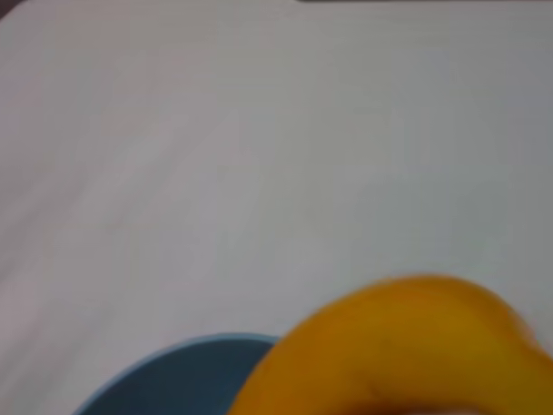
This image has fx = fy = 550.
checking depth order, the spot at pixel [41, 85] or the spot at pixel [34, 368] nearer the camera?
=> The spot at pixel [34, 368] sits closer.
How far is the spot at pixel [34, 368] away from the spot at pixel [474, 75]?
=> About 12.4 inches, straight-line.
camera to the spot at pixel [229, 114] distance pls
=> The spot at pixel [229, 114] sits about 16.2 inches away.
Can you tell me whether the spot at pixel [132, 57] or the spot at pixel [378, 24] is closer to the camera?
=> The spot at pixel [378, 24] is the nearer one.
